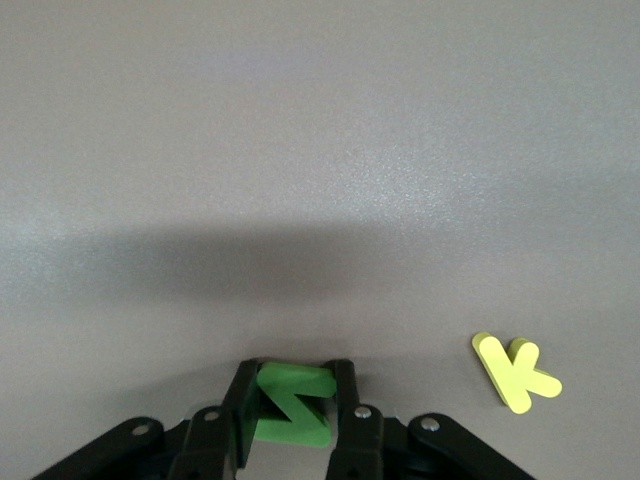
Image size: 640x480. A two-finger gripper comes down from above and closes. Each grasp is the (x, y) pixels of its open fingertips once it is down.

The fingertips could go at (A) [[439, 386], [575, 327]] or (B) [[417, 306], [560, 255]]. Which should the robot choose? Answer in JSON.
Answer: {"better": "A", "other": "misses"}

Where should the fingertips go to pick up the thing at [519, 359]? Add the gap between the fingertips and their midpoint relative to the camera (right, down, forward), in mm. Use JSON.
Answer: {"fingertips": [[463, 389], [558, 338]], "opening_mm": 43, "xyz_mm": [76, 49, 153]}

